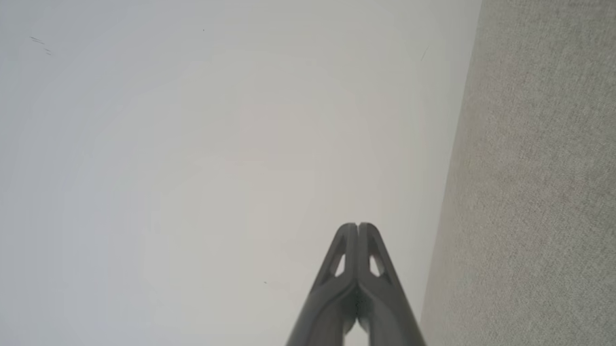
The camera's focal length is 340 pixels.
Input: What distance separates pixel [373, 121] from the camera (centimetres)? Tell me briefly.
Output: 57.7 cm.
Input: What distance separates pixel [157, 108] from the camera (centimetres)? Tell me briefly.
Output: 56.9 cm.
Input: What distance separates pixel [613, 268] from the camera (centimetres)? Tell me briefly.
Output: 13.7 cm.
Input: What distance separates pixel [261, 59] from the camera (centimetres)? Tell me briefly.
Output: 53.7 cm.
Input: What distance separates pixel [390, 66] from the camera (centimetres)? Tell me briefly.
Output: 53.6 cm.
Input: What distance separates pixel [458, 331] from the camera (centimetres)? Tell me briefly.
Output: 34.0 cm.
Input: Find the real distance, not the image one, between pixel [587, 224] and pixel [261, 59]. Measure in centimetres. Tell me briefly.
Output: Just about 48.5 cm.
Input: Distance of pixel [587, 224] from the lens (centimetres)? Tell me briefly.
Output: It's 15.3 cm away.
